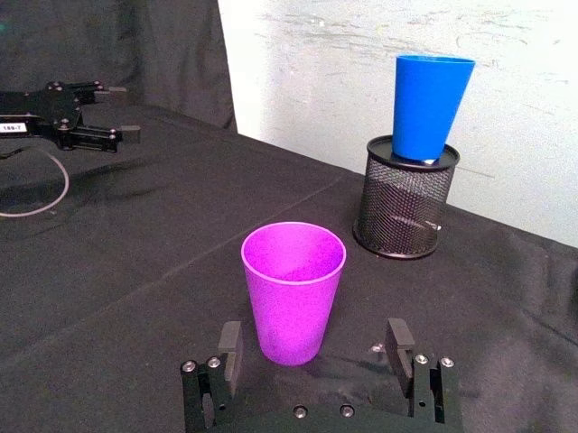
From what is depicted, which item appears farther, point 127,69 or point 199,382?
point 127,69

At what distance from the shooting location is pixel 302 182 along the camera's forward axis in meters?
0.494

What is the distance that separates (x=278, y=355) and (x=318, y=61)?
743 mm

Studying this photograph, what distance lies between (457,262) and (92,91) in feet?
1.419

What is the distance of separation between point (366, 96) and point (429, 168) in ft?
1.704

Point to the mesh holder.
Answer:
[405, 194]

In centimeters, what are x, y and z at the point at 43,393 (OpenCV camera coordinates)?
(-15.0, 10.9, 21.7)

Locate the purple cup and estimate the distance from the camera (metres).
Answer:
[294, 289], 0.188 metres

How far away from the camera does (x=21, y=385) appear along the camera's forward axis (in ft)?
0.726

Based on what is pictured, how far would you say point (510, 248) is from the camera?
0.364m

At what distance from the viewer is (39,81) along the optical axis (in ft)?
2.316

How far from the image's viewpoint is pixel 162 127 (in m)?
0.691

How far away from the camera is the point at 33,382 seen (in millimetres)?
223

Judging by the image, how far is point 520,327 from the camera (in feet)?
0.899

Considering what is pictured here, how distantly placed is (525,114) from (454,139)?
4.73 inches

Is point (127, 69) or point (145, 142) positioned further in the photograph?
point (127, 69)

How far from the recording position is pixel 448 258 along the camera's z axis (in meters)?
0.351

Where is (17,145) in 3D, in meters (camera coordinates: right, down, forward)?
(-0.466, -0.123, 0.606)

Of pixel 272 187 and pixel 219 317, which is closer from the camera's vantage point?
pixel 219 317
